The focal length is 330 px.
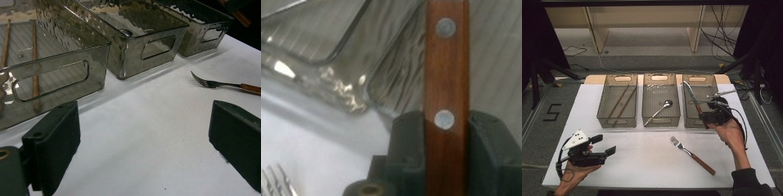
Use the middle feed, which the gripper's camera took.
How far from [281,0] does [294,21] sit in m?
0.027

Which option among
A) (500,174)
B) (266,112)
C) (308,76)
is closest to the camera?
(500,174)

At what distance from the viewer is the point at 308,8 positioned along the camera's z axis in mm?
278

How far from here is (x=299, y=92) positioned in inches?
9.82

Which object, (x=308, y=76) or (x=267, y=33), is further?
(x=267, y=33)

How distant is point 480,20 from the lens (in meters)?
0.247

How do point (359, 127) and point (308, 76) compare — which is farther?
point (359, 127)

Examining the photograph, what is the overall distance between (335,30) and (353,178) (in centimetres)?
11.8

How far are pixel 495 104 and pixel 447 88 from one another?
0.479 ft

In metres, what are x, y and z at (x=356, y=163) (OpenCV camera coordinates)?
(-0.023, 0.044, 0.221)

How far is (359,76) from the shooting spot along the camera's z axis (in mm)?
200

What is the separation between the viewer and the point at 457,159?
0.274 feet

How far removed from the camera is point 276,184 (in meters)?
0.225

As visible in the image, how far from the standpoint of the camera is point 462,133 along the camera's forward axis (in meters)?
0.084

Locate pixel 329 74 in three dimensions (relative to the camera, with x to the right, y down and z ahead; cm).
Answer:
(-3.2, -1.2, 17.7)

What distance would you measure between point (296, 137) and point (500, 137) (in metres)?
0.184

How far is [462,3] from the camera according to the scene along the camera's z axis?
0.091 meters

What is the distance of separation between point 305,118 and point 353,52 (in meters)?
0.084

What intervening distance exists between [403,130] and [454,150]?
1.4cm

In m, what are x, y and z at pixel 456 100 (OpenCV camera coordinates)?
(0.017, 0.001, 0.084)

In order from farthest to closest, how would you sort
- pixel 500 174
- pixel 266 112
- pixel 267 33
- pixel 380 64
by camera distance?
pixel 267 33 > pixel 266 112 > pixel 380 64 > pixel 500 174

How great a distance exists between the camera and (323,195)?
21.6 cm

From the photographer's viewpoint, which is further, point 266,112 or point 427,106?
point 266,112
